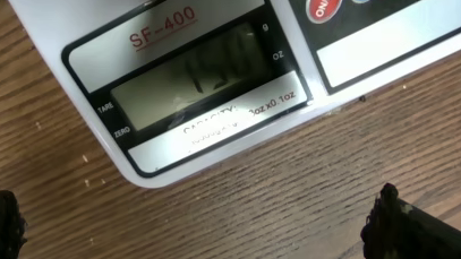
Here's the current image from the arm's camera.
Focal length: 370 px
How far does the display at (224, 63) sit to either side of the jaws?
0.3 in to the right.
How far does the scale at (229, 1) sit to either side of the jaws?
0.4 in to the right.
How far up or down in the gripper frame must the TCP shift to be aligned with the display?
1.0 in up.
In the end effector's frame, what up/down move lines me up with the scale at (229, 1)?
1.8 in up.
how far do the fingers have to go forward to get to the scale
1.7 in.
